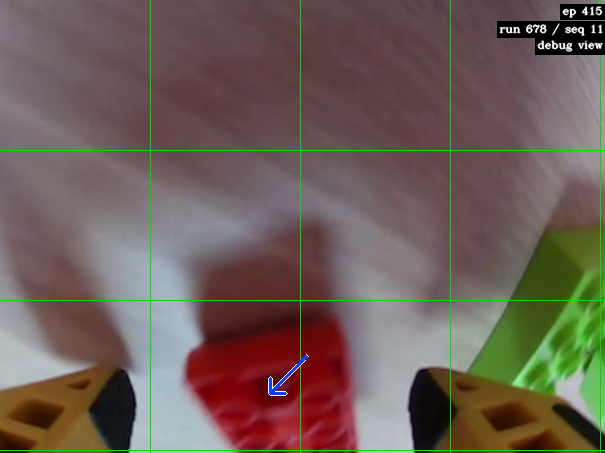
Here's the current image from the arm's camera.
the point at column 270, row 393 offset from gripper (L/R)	Left by 0.2cm
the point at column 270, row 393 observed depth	8.1cm
